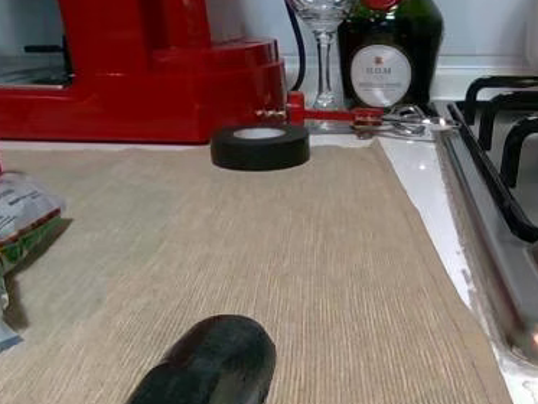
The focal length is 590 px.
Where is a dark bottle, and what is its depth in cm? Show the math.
Position in the image: (391, 35)
Edge pixels: (338, 29), (442, 29)
Apparent size = 442 - 338 = 104 px
True size ~ 9.4 cm
Depth = focal length * true size / apparent size = 590 * 9.4 / 104 = 53.3 cm
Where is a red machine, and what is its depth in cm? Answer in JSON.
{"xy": [150, 81], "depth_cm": 44.8}
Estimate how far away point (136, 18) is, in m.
0.432
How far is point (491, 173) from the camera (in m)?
0.338
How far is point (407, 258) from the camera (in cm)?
25.5
